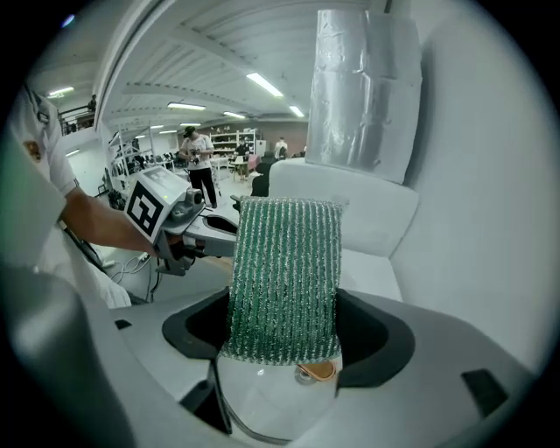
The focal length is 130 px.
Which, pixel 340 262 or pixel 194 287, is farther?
pixel 194 287

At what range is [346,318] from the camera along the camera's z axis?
0.247 feet

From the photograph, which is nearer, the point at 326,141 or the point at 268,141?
the point at 326,141

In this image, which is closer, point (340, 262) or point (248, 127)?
point (340, 262)

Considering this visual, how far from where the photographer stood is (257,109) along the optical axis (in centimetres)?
381.3

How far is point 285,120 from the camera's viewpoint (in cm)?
417.1

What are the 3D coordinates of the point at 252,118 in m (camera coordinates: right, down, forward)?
(-1.165, -4.283, 4.364)

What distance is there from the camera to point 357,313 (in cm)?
6.7

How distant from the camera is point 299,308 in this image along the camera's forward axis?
3.38 inches

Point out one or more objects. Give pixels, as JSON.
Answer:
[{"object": "lid", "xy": [258, 407]}]

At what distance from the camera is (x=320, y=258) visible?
99 mm

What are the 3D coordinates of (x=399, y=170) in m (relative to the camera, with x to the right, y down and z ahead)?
(0.381, -0.179, 0.323)

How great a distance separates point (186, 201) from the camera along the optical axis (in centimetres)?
16.4

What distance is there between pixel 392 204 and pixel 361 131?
24.5 cm

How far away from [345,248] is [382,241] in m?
0.136

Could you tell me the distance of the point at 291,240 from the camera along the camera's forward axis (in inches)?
4.04

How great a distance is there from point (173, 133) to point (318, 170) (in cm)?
798.4

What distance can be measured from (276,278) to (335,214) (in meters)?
0.072
